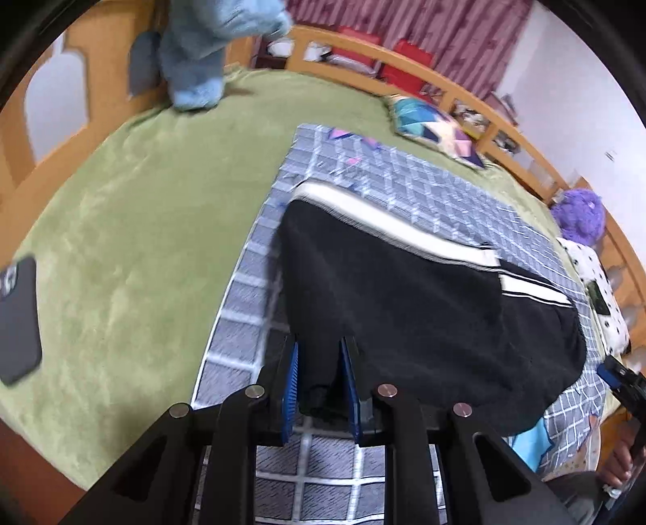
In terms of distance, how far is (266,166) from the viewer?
341mm

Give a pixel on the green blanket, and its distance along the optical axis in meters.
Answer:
(141,226), 0.214 meters

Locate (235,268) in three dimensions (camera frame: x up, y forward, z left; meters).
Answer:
(-0.005, 0.217, 0.079)

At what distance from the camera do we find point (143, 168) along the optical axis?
0.888 feet

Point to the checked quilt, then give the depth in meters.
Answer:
[238, 323], 0.185 meters

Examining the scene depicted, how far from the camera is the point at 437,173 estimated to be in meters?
0.53

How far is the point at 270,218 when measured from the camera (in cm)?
27.2

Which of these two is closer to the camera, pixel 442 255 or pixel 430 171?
pixel 442 255

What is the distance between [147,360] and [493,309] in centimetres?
35.8

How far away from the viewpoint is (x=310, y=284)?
0.514ft

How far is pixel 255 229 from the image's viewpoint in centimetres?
25.5

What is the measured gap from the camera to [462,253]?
0.28 metres

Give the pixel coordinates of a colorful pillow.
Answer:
[436, 129]

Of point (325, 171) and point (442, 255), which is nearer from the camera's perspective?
point (442, 255)

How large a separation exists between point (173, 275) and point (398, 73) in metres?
2.24

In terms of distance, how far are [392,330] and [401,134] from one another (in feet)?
2.15

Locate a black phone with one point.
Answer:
[18, 319]

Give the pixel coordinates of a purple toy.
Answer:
(580,218)

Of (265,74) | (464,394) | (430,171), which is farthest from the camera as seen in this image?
(265,74)

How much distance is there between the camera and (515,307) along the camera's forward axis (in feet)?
0.95

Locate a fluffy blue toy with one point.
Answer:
[202, 52]

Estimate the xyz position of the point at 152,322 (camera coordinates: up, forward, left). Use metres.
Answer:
(-0.045, 0.162, 0.137)

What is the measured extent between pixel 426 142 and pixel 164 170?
0.70 metres
